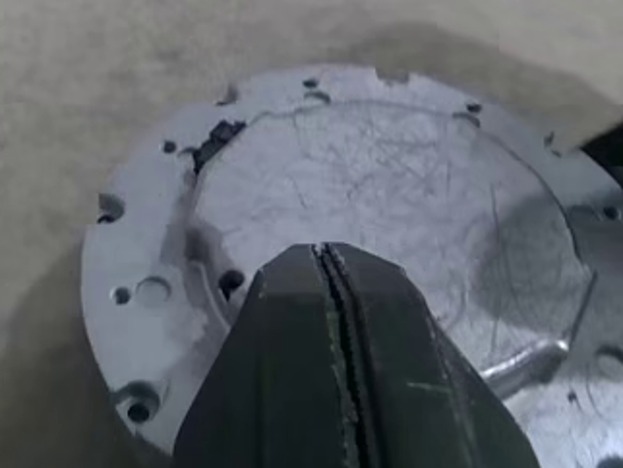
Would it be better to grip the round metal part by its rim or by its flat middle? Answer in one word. Rim
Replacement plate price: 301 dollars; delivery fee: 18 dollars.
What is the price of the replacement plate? 301 dollars
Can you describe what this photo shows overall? A round, silvery metal part with holes and notches around its rim lies on a plain, light brownish surface. Its raised middle is scratched, and the dark jaws of a gripper reach in from the bottom of the view.
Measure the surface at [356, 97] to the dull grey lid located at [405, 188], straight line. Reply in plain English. Between the surface at [356, 97] and the dull grey lid located at [405, 188], the distance is 2.2cm.
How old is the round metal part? Can't tell from the photo.
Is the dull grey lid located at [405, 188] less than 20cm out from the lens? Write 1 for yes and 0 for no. 1
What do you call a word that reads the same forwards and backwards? A word that reads the same in both directions is called a palindrome.
